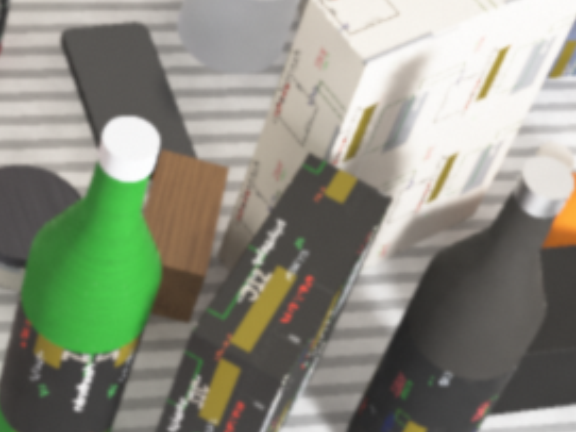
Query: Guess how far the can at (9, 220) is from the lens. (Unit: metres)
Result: Roughly 1.34 m.
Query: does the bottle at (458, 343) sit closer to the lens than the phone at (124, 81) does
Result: Yes.
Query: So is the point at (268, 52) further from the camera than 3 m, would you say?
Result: No.
